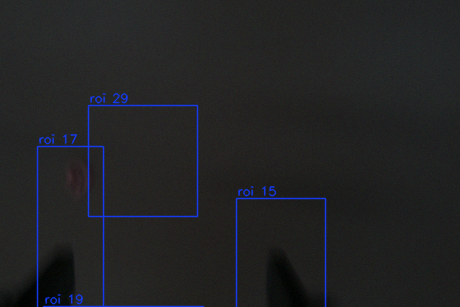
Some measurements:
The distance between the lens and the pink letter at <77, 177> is 16.4 in.
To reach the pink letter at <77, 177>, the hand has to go left.
